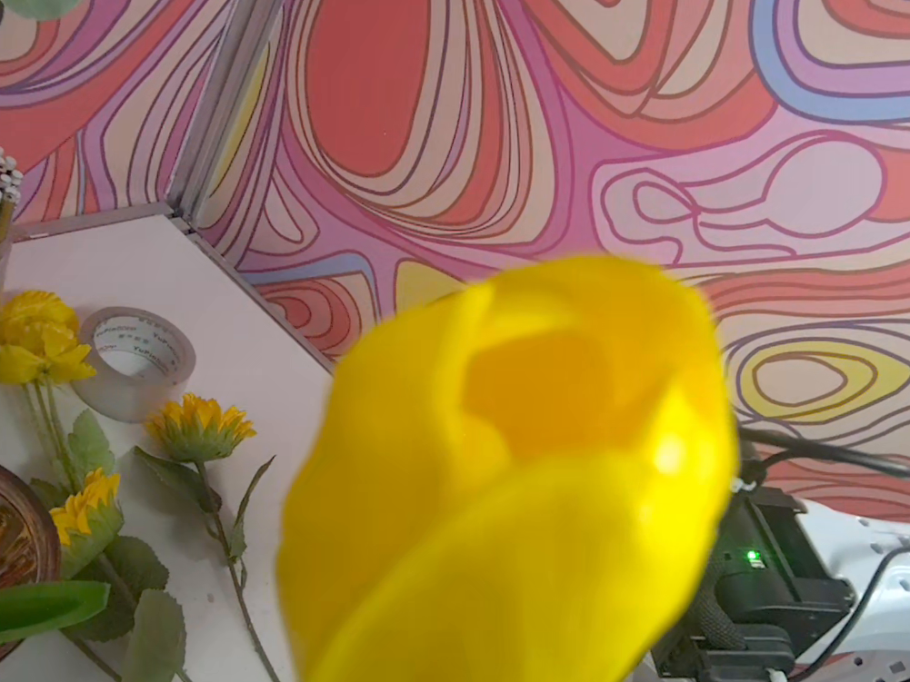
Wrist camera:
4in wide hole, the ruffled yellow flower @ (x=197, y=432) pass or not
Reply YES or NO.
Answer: YES
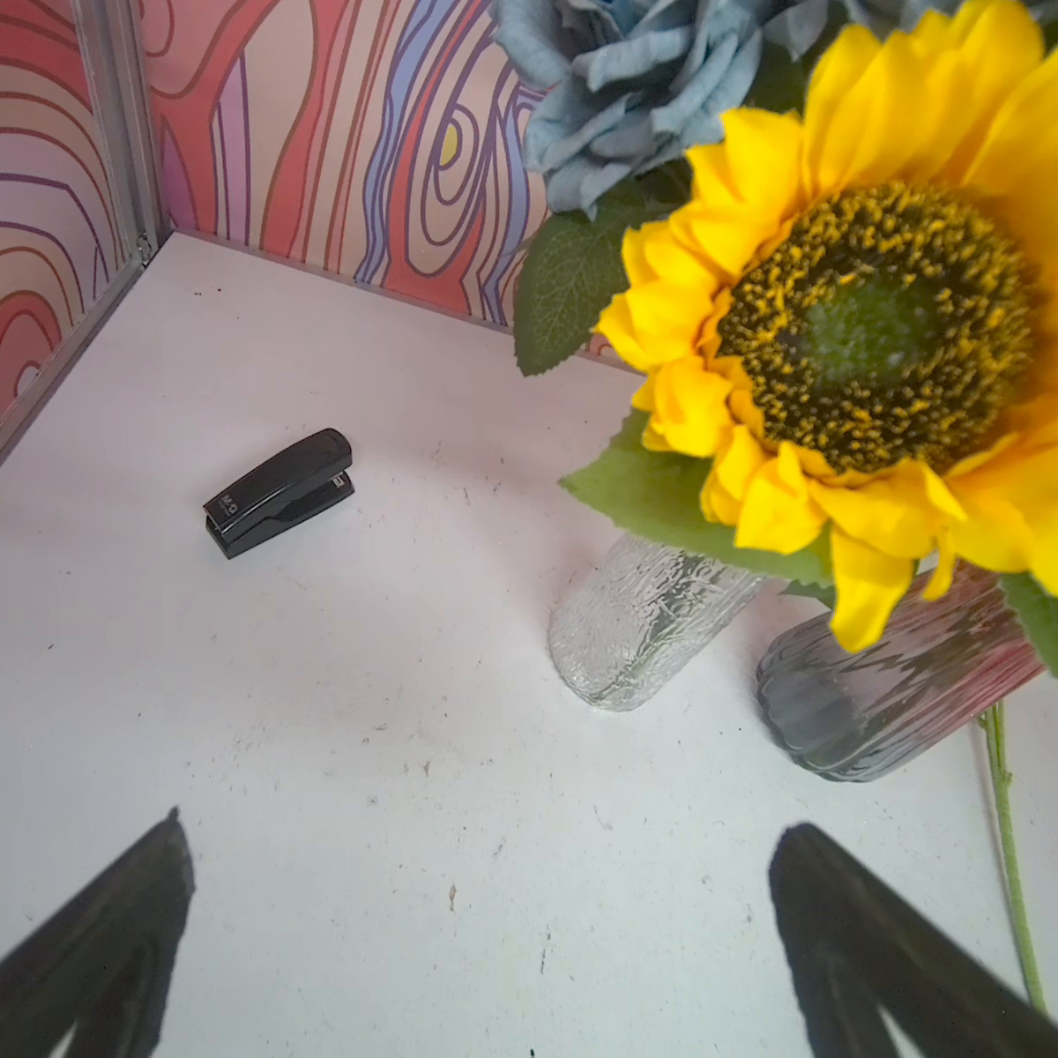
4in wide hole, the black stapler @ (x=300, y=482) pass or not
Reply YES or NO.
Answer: YES
